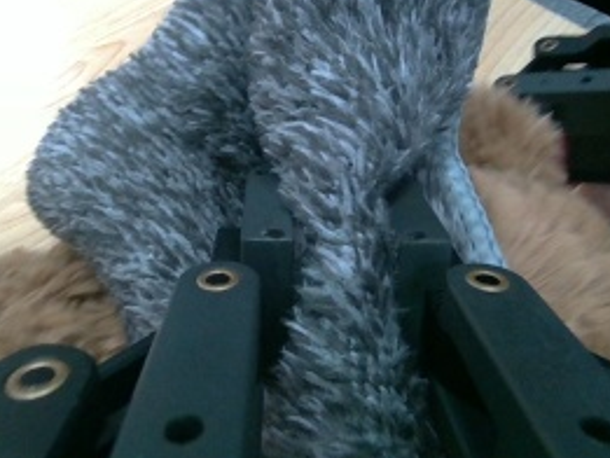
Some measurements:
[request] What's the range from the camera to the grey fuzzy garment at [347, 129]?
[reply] Approx. 0.095 m.
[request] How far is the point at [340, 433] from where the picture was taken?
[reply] Approx. 0.085 m.
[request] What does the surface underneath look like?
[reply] It is a light surface with a wood-grain look.
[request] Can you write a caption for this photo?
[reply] A black robotic gripper pinches a fuzzy grey cloth item, with brown fluffy material nearby.
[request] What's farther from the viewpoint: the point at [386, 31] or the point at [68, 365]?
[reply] The point at [386, 31].
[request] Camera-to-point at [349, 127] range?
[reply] Approx. 0.095 m.
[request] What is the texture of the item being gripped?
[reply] It has a shaggy, fuzzy pile with mottled strands.
